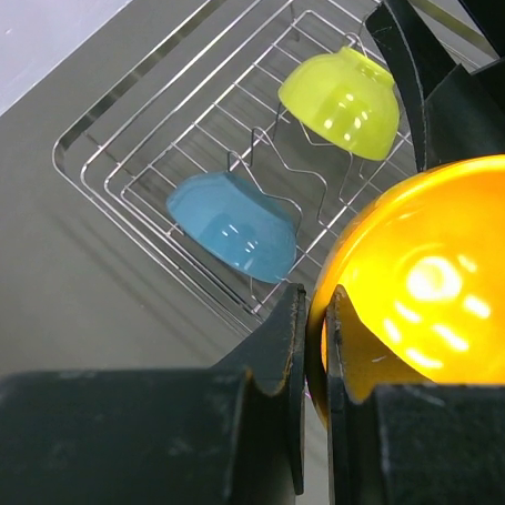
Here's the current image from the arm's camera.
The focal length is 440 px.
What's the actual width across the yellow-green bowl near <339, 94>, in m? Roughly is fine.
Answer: Something like 0.10 m.
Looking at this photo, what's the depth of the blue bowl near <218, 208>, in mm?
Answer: Maybe 317 mm.
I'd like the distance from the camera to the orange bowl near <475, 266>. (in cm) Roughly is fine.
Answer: I'd say 17 cm.
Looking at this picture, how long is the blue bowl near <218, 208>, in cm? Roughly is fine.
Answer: About 11 cm, I think.
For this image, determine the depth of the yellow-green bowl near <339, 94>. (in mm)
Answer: 342 mm.
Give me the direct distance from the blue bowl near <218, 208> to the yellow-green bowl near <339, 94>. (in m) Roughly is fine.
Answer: I'd say 0.13 m.
